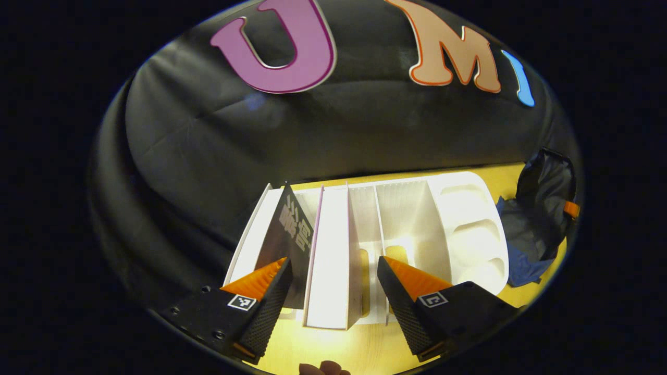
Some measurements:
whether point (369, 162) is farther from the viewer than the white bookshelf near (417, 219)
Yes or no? yes
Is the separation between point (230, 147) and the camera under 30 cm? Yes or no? no
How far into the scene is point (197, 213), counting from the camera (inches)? roughly 15.6 in
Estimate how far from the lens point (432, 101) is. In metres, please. roughly 0.266 m
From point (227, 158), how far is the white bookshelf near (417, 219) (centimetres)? roughly 50.5 cm
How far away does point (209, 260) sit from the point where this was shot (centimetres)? roughly 42.0 cm
